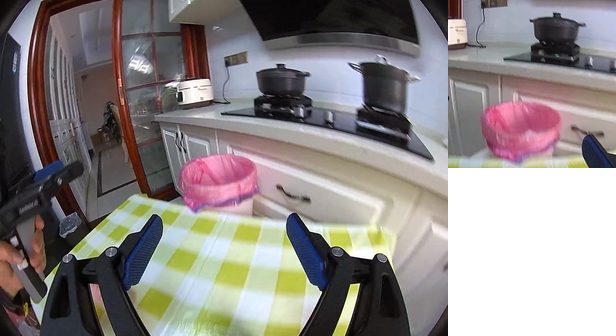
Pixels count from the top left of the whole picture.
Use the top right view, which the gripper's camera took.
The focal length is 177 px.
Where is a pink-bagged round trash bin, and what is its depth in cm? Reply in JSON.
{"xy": [521, 129], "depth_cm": 66.7}
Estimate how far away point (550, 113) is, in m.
0.589
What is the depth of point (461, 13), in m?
1.450
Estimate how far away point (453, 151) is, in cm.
109.6
